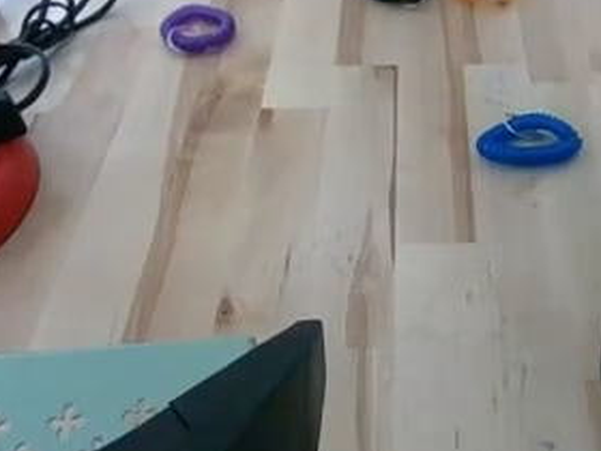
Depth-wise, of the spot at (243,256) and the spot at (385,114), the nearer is the spot at (243,256).
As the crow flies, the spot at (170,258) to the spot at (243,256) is 0.039 metres.
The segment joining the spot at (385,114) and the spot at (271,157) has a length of 0.077 metres.
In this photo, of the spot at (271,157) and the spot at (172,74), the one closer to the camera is the spot at (271,157).
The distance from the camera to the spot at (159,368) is 0.164 metres.
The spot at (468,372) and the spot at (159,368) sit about 0.188 metres from each other.
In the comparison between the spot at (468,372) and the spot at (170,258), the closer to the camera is the spot at (468,372).
